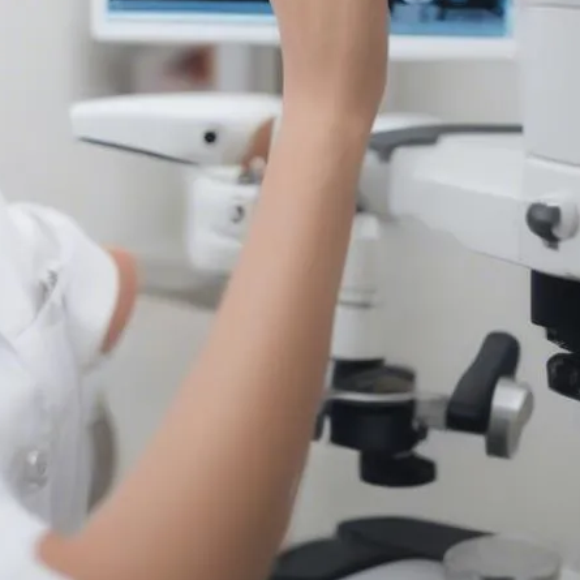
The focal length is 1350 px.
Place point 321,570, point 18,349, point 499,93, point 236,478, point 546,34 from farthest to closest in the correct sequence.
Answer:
point 499,93, point 321,570, point 18,349, point 546,34, point 236,478

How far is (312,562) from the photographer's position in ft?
3.83

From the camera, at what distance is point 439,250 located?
179 cm

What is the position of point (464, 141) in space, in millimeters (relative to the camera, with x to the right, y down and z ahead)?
(135, -115, 1039)

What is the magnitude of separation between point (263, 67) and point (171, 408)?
1122 mm

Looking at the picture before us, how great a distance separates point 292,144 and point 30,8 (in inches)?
46.9

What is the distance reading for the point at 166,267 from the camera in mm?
1828

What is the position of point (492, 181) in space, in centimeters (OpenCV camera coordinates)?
(12, -7, 84)

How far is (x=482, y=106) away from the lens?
68.5 inches

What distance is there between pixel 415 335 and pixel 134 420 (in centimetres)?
39

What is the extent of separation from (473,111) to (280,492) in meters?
1.20

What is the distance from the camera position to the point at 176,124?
132 cm

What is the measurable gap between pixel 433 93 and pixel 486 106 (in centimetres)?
7

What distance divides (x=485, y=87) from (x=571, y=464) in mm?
495

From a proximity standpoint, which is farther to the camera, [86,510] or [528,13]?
[86,510]

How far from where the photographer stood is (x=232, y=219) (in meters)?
1.33

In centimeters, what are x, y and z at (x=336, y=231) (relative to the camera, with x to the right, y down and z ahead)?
(2, -3, 65)

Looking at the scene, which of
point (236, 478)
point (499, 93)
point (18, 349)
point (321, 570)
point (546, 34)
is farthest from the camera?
point (499, 93)

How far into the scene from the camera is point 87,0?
175 cm

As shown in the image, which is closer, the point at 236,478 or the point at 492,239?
the point at 236,478

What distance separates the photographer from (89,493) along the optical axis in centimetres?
141

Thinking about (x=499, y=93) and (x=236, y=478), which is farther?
(x=499, y=93)

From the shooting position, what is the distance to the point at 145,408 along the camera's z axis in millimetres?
1818
